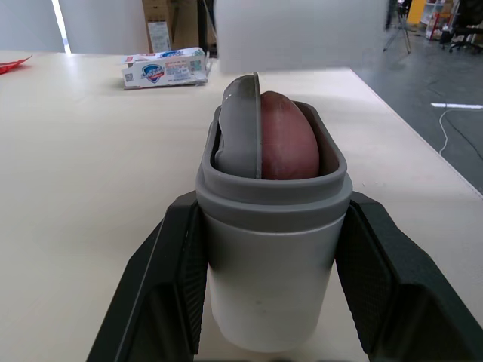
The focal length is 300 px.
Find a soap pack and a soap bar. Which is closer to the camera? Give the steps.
Soap pack: at (164, 67), depth ≈ 38.9 cm
Soap bar: at (290, 139), depth ≈ 7.8 cm
Compare the depths: 7.8 < 38.9
Closer: soap bar
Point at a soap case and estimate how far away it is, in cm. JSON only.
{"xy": [268, 280], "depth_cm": 7.9}
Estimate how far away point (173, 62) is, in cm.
39.0
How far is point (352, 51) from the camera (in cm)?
6.6
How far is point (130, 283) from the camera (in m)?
0.06
